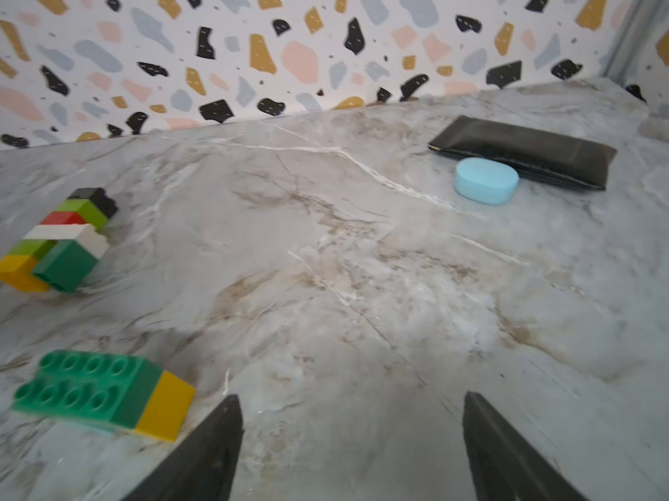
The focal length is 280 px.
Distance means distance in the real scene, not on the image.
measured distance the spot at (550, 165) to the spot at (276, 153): 331 mm.
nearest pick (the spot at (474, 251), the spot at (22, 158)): The spot at (474, 251).
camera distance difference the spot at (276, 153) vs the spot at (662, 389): 245 mm.
